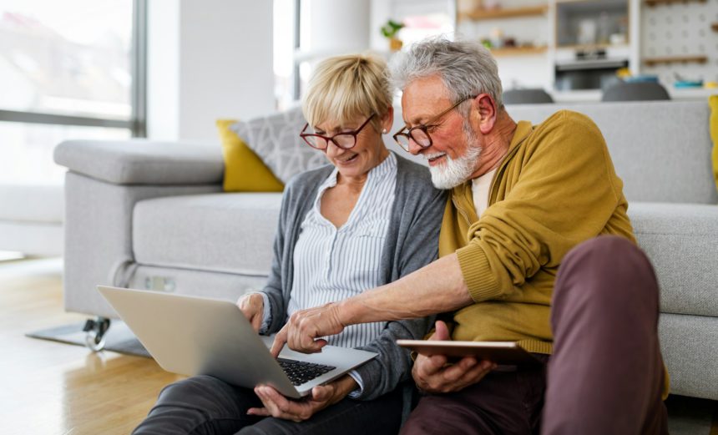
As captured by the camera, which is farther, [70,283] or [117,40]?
[117,40]

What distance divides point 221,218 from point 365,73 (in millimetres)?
958

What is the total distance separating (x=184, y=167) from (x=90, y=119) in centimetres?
261

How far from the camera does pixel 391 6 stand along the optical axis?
8398mm

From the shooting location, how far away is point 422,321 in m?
1.38

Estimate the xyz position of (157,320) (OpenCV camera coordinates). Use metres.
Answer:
(-0.35, 0.18, 1.20)

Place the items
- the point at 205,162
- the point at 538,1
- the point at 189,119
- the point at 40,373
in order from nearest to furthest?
the point at 40,373 < the point at 205,162 < the point at 189,119 < the point at 538,1

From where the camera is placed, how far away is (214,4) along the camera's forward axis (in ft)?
16.6

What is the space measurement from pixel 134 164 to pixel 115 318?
1.91ft

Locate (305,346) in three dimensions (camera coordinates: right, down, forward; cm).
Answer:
(-9, 22, 120)

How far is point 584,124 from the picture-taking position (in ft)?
4.05

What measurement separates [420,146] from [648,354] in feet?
2.21

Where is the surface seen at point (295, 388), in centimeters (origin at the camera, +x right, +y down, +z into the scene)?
(-10, 28, 112)

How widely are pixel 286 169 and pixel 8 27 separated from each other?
2.97 metres

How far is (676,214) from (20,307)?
2.67 m

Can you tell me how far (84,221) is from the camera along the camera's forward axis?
2.39 metres

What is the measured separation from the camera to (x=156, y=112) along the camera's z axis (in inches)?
197

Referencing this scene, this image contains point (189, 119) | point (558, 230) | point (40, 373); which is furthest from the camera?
point (189, 119)

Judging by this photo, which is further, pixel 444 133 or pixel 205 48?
pixel 205 48

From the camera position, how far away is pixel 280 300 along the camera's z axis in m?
1.52

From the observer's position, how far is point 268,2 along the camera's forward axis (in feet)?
18.4

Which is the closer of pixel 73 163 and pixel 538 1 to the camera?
pixel 73 163

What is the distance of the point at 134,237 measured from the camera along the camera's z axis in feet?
7.80
